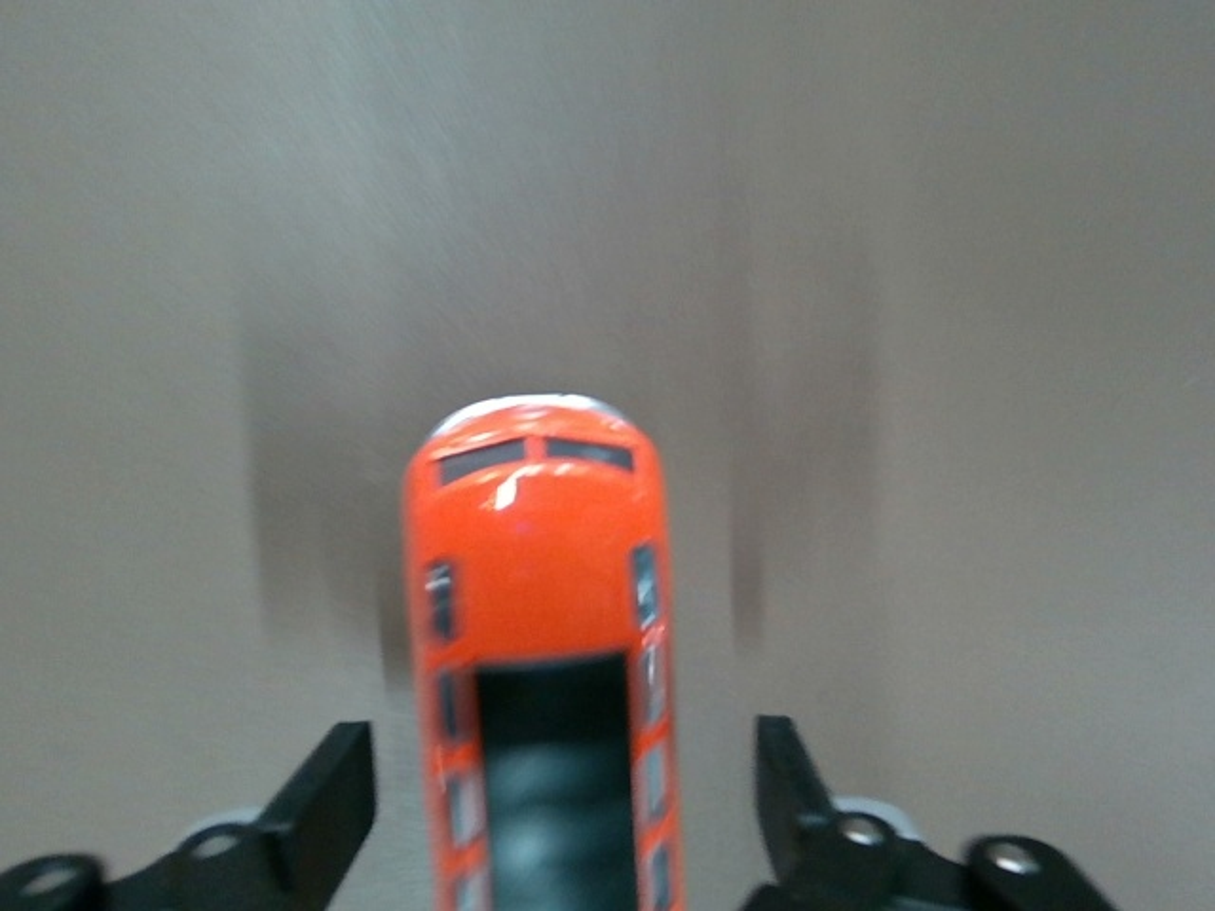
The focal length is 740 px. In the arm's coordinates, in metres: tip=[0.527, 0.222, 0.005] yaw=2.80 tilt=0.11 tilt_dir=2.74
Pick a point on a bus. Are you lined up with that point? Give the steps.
Bus: at (534, 511)
Spot straight below the gripper: (567, 741)
Offset right in the image ≈ -0.005 m
Offset up in the image ≈ 0.057 m
Image right, in the arm's axes = (cos(yaw), sin(yaw)) = (cos(2.80), sin(2.80)) = (-0.942, 0.335)
Image up, in the arm's axes = (-sin(yaw), cos(yaw)) = (-0.335, -0.942)
Move = offset right * image right + offset up * image up = -0.005 * (-0.942, 0.335) + 0.057 * (-0.335, -0.942) = (-0.014, -0.055) m
Goal = tip + move = (0.527, 0.222) + (-0.014, -0.055) = (0.513, 0.167) m
Length of the move = sqrt((-0.014)^2 + (-0.055)^2) = 0.057 m
Lined up (within 0.02 m)? 0.057 >= 0.02, so no
